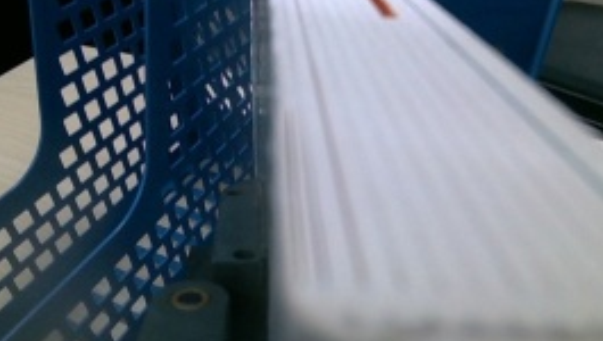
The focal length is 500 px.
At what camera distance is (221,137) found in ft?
1.037

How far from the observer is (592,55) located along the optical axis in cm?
107.5

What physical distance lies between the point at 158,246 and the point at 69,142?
3.72 inches

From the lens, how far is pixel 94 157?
32.4cm

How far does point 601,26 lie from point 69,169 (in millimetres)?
1232

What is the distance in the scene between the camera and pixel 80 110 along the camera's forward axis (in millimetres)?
307

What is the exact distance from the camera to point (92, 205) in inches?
13.24

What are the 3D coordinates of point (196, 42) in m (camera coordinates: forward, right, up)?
(0.272, -0.058, 0.071)

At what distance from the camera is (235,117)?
324mm

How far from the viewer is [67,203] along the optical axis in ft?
1.027

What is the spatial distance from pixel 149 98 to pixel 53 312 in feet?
0.369

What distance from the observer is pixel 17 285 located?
0.292m

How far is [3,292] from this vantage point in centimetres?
30.6

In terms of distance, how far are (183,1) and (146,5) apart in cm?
2.8

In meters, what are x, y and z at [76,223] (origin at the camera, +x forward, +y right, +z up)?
(0.328, -0.156, -0.037)

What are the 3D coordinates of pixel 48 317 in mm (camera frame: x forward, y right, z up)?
(216, -117, -68)
